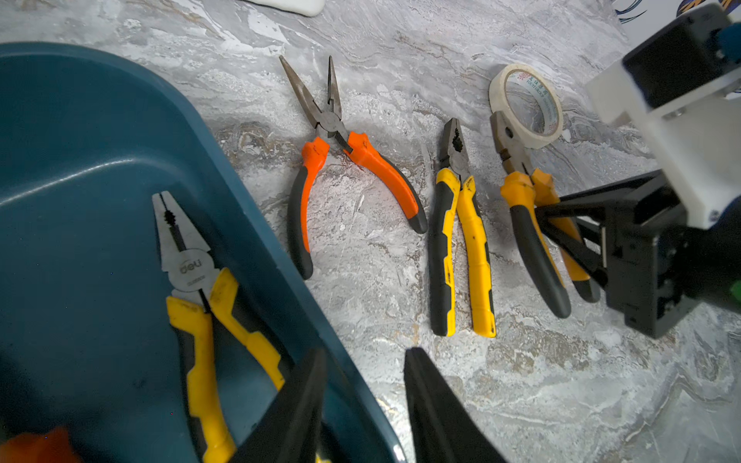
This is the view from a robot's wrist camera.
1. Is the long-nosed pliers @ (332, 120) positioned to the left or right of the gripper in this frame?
left
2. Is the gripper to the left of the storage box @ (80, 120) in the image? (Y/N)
N
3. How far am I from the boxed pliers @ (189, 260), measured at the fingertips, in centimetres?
10.7
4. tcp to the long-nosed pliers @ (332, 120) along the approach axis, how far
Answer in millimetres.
139
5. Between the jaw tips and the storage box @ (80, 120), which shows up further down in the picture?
the jaw tips
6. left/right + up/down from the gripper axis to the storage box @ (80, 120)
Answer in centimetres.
left by 14.1 / up by 7.1
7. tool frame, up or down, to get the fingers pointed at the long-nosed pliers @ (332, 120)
up
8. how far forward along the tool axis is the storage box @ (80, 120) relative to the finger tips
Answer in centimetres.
7.2
